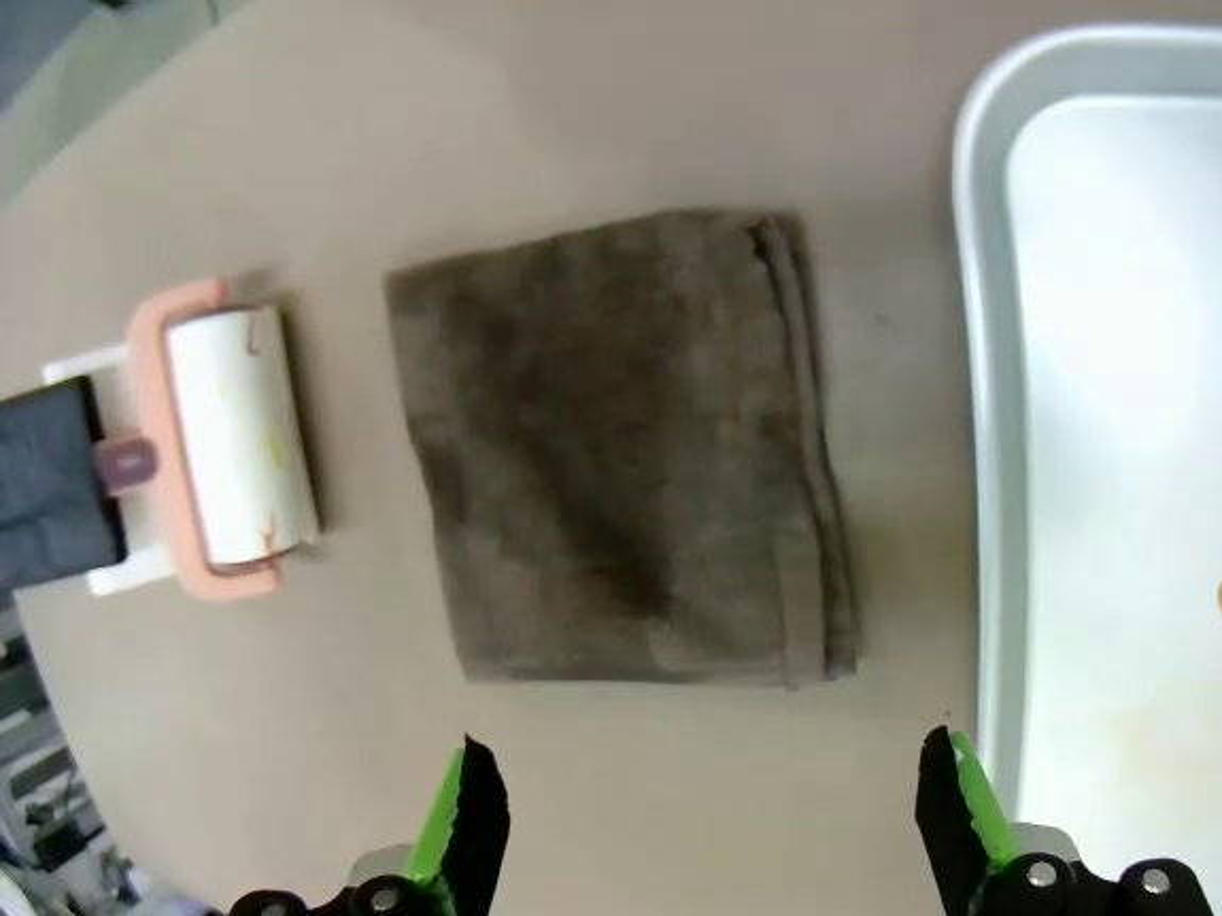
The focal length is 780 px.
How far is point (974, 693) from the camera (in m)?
0.258
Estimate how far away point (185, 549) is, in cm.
28.8
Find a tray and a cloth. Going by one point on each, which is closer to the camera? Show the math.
Tray: pixel (1148, 426), depth ≈ 21.1 cm
Cloth: pixel (615, 449), depth ≈ 26.4 cm
Compare the depths: 21.1 < 26.4
Closer to the camera: tray
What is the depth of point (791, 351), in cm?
22.9
